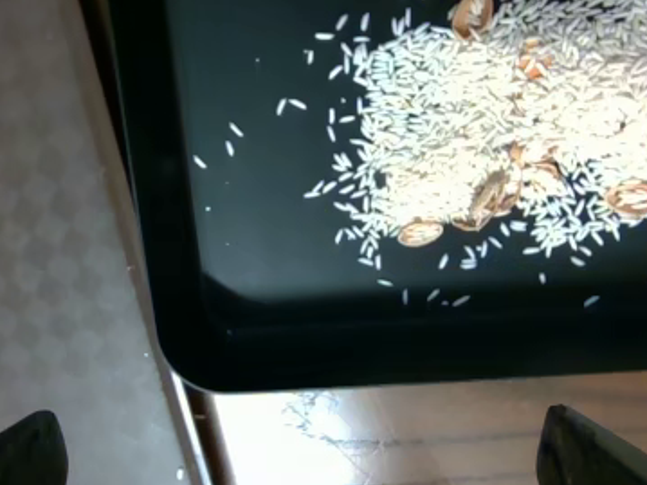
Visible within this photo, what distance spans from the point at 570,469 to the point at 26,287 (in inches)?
9.38

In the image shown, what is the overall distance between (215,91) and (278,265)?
0.076m

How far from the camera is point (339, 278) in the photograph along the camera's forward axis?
9.79 inches

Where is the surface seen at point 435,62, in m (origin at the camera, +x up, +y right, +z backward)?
(0.069, 0.042, -0.227)

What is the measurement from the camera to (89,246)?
24.6cm

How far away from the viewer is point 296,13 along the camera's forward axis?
0.737 feet

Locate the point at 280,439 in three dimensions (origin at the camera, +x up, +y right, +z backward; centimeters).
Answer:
(-9.1, -2.0, -26.9)

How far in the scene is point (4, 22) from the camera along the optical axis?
226 mm

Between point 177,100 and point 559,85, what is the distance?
0.484 feet

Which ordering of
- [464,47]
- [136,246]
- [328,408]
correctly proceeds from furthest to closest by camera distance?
1. [328,408]
2. [136,246]
3. [464,47]

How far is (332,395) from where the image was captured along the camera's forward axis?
0.264 meters

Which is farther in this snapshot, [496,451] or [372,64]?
[496,451]

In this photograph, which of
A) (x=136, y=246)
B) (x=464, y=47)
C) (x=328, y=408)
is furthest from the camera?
(x=328, y=408)

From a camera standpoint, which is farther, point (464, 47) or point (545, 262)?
point (545, 262)

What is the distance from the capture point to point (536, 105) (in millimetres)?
227

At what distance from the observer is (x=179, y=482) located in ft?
0.890

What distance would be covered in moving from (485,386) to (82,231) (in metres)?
0.188

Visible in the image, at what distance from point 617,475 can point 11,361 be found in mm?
261

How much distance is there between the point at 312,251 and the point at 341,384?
0.191ft

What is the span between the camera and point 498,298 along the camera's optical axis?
0.249 metres

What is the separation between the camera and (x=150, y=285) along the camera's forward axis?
221 mm

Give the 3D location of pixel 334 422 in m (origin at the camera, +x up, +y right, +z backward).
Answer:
(-0.082, 0.005, -0.267)
